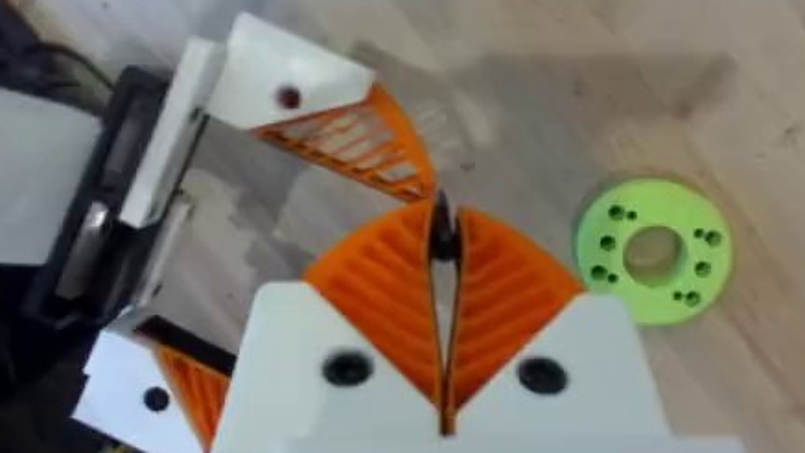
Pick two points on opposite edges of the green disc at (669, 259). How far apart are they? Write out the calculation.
Real span: about 9.1 cm
Opposite edges: (591, 205), (718, 293)
Span in pixels = sqrt((718 - 591)^2 + (293 - 205)^2) = 155 px
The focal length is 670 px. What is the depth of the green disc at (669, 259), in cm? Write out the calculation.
Depth = focal length * real span / span in pixels = 670 * 9.1 / 155 = 39.3 cm
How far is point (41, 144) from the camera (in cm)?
21.5
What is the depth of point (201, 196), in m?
0.444
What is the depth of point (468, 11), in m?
0.407
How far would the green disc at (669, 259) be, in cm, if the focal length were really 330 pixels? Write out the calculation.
Depth = focal length * real span / span in pixels = 330 * 9.1 / 155 = 19.4 cm
